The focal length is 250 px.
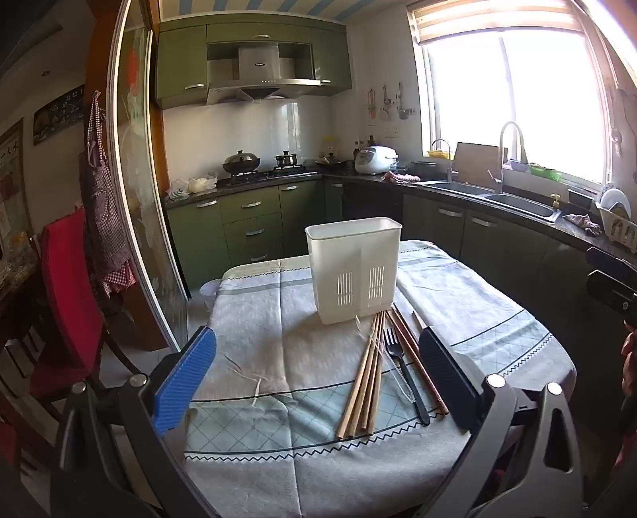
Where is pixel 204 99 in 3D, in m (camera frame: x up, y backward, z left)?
(1.403, -1.620, 0.972)

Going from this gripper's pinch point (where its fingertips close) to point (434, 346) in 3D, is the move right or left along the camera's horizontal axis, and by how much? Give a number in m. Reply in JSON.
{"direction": "right", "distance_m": 0.049}

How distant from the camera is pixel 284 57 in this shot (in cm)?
184.0

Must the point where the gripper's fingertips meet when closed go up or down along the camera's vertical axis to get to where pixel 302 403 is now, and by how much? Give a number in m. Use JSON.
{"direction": "down", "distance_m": 0.142}

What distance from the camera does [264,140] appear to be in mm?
2117

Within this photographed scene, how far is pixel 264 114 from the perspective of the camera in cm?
202.6

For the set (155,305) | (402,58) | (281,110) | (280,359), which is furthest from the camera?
(281,110)

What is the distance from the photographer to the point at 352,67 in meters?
1.839

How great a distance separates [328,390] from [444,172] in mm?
1649

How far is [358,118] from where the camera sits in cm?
203.4

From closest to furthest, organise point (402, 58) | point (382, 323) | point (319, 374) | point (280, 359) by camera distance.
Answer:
point (319, 374) → point (280, 359) → point (382, 323) → point (402, 58)

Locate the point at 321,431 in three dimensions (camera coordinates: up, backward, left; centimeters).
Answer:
(-19.4, -23.1, -0.5)

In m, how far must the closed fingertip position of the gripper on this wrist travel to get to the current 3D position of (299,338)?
0.269

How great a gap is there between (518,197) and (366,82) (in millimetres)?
1676

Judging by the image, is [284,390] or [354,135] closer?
[284,390]

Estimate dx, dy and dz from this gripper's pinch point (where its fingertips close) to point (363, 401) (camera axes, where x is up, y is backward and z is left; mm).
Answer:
(-139, -134, -58)

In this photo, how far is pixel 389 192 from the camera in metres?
1.332

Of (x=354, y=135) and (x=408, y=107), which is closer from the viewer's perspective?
(x=408, y=107)

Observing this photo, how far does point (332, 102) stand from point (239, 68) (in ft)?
3.614

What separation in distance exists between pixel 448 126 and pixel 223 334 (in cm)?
191.7

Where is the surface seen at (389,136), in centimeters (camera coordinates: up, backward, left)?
(106.5, -184.1, -62.3)

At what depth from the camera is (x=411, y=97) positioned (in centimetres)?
149.5

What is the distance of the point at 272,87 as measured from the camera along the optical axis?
1.633 metres

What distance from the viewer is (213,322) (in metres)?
0.429

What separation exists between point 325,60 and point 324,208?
1433 millimetres

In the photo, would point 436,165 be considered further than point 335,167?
No

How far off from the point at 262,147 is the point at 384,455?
2.407m
